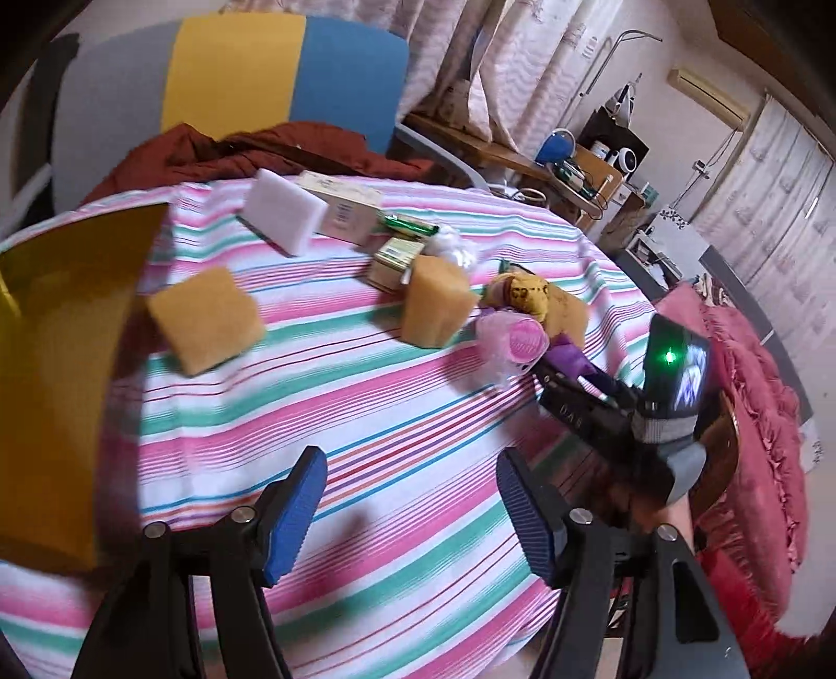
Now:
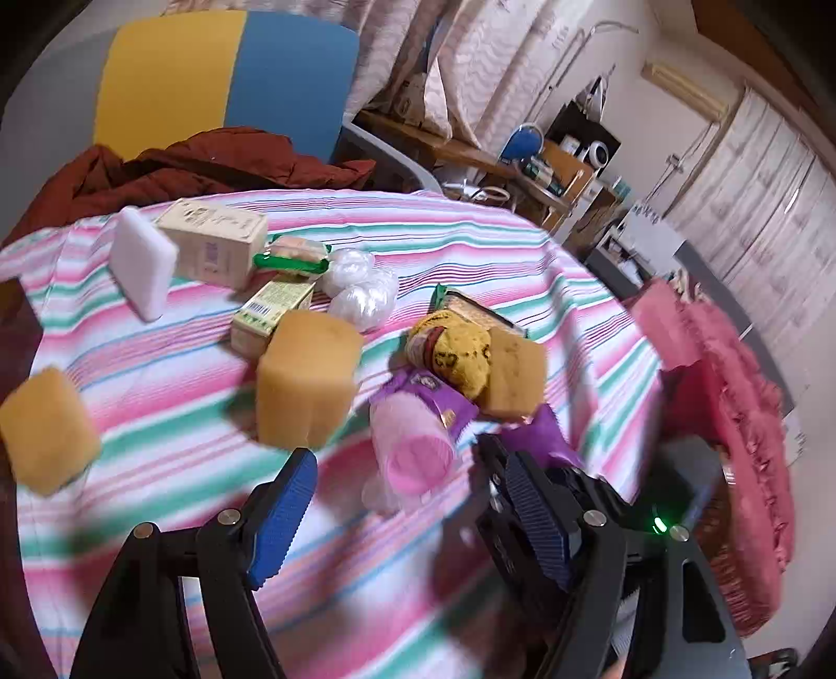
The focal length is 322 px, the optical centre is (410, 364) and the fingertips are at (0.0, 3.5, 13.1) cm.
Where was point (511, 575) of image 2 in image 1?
[580, 429]
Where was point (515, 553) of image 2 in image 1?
[582, 413]
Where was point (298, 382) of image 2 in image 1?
[443, 289]
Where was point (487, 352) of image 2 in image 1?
[546, 290]
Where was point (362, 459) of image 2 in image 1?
[470, 357]
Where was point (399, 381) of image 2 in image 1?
[489, 310]
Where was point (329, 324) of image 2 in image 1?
[446, 266]
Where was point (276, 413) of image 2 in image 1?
[423, 312]
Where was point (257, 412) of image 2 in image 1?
[404, 315]
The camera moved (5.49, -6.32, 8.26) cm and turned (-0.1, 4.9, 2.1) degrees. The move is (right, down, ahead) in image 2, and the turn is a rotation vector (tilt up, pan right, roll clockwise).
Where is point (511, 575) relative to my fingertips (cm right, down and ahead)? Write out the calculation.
In image 1: (580, 429)
Lens distortion: too large to triangulate
Estimated depth ≈ 12.3 cm
Right of the camera ≈ 4.8 cm
Down from the camera ≈ 10.0 cm
From the fingertips = (right, down, depth) - fingertips = (4.8, 10.0, 12.3) - (0.0, 3.5, 13.1) = (4.8, 6.5, -0.8) cm
Between the fingers? no
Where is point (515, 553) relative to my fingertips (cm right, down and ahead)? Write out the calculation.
In image 1: (582, 413)
Lens distortion: too large to triangulate
Estimated depth ≈ 12.7 cm
Right of the camera ≈ 5.0 cm
Down from the camera ≈ 8.9 cm
From the fingertips = (right, down, depth) - fingertips = (5.0, 8.9, 12.7) - (0.0, 3.5, 13.1) = (5.0, 5.4, -0.4) cm
Between the fingers? no
